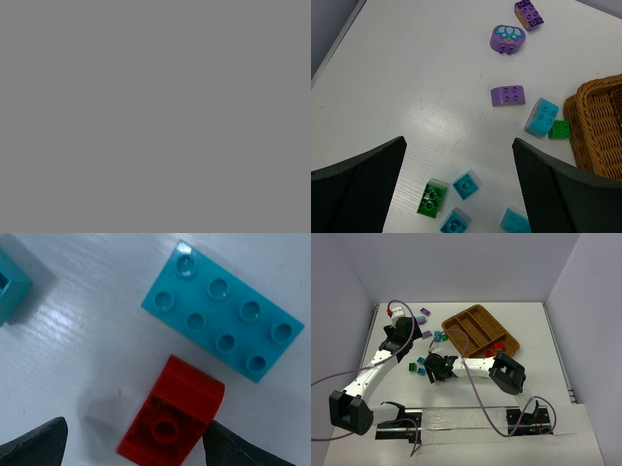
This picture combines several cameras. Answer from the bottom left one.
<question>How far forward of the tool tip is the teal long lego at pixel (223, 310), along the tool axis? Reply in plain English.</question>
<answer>The remaining forward travel before the fingers are even with the teal long lego at pixel (223, 310) is 1.9 cm.</answer>
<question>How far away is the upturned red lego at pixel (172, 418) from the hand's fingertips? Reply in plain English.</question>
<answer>The upturned red lego at pixel (172, 418) is located 2.3 cm from the end effector's fingertips.</answer>
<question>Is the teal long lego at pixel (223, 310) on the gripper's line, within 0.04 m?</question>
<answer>No.</answer>
